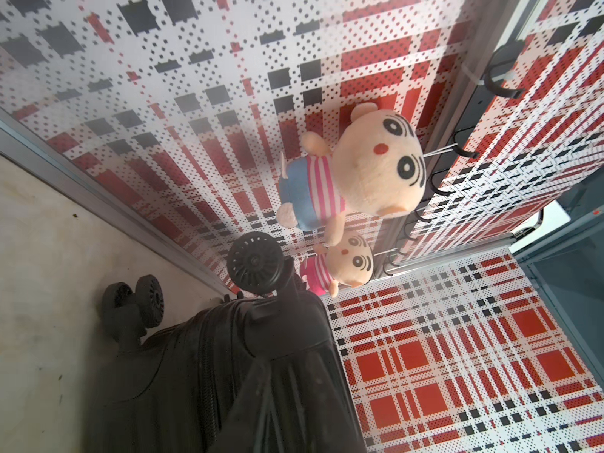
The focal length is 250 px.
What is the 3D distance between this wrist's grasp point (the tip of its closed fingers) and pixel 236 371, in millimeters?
110

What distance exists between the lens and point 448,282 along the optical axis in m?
0.91

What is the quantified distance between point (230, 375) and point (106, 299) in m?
0.14

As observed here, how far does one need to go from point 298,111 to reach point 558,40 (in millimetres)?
295

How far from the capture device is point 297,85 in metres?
0.27

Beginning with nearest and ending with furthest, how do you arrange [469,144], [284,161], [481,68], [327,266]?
[481,68], [284,161], [469,144], [327,266]

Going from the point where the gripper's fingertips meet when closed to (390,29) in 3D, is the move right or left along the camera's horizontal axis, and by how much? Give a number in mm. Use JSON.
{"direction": "right", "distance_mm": 90}

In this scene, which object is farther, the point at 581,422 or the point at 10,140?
the point at 581,422

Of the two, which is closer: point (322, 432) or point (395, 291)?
point (322, 432)

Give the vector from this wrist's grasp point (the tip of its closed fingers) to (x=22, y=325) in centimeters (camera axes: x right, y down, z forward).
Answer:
(-19.3, 1.7, 7.2)

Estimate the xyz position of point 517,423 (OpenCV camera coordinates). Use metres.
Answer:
(0.577, 0.497, 0.732)

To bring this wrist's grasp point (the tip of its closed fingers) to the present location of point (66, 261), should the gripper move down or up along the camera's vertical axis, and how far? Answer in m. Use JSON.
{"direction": "up", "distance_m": 0.021}

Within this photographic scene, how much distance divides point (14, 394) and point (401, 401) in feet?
2.85

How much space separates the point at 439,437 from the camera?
732 millimetres

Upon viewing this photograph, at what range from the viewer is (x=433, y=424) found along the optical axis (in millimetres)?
745

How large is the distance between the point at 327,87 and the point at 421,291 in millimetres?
811

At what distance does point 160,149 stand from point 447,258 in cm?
94.5

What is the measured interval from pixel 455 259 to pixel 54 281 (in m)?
1.05

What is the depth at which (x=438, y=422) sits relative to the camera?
2.452 ft

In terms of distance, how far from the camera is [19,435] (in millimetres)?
152

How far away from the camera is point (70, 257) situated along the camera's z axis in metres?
0.22

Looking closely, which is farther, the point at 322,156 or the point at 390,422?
the point at 390,422

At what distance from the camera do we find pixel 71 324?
202 millimetres

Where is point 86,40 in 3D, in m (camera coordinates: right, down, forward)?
(-0.175, -0.141, 0.193)

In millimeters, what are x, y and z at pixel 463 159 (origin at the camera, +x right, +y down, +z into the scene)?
(274, -109, 456)

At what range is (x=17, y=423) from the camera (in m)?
0.15

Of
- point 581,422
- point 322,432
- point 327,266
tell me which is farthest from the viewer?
point 581,422
